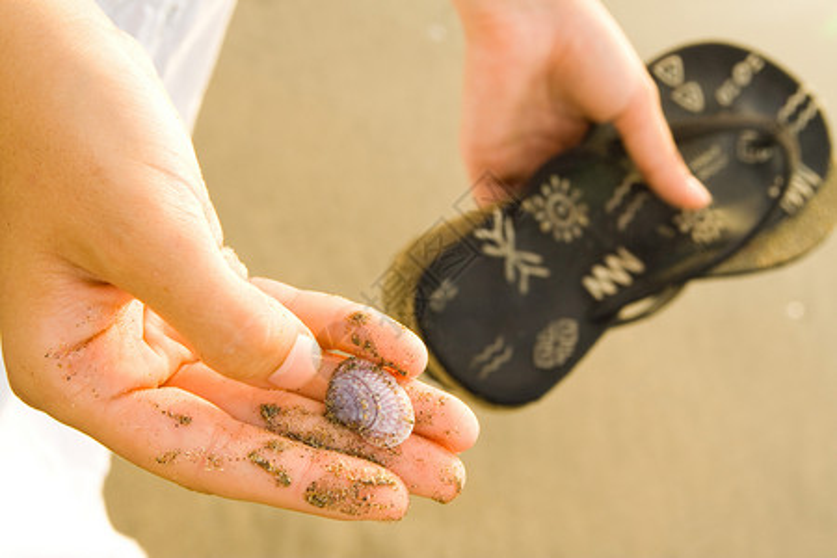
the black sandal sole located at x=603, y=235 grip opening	0.079m
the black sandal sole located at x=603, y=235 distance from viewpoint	0.487m
